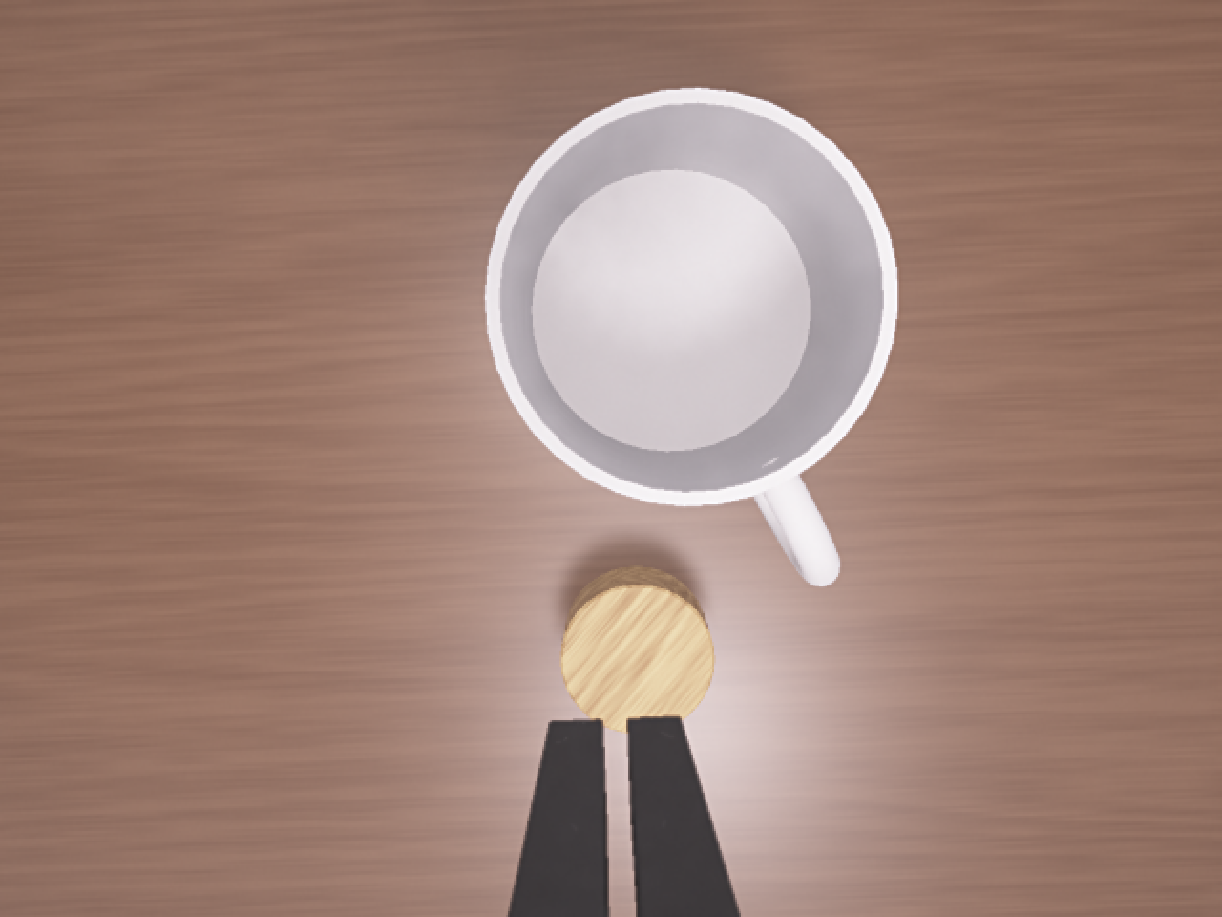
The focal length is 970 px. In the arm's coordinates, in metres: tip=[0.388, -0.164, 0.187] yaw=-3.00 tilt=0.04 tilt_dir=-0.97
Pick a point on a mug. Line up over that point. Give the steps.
Mug: pixel (695, 304)
Going straight down, the gripper lands at: (617, 537)
Offset right in the picture ≈ 0.027 m
Offset up in the picture ≈ 0.072 m
Picture right, in the arm's axes = (cos(yaw), sin(yaw)) = (cos(-3.00), sin(-3.00)) = (-0.990, -0.141)
Picture up, in the arm's axes = (-sin(yaw), cos(yaw)) = (0.141, -0.990)
Move = offset right × picture right + offset up × picture up = 0.027 × (-0.990, -0.141) + 0.072 × (0.141, -0.990) = (-0.017, -0.075) m
Goal = tip + move = (0.388, -0.164) + (-0.017, -0.075) = (0.371, -0.239) m
Length of the move = √((-0.017)² + (-0.075)²) = 0.077 m
Lined up before the move (within 0.02 m)? 0.077 ≥ 0.02, so no
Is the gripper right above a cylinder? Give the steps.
Cylinder: pixel (636, 648)
Going straight down, the gripper lands at: (617, 537)
Offset right in the picture ≈ 0.005 m
Offset up in the picture ≈ -0.029 m
Picture right, in the arm's axes = (cos(yaw), sin(yaw)) = (cos(-3.00), sin(-3.00)) = (-0.990, -0.141)
Picture up, in the arm's axes = (-sin(yaw), cos(yaw)) = (0.141, -0.990)
Move = offset right × picture right + offset up × picture up = 0.005 × (-0.990, -0.141) + (-0.029) × (0.141, -0.990) = (-0.009, 0.028) m
Goal = tip + move = (0.388, -0.164) + (-0.009, 0.028) = (0.379, -0.136) m
Length of the move = √((-0.009)² + 0.028²) = 0.029 m
Lined up (within 0.02 m)? 0.029 ≥ 0.02, so no
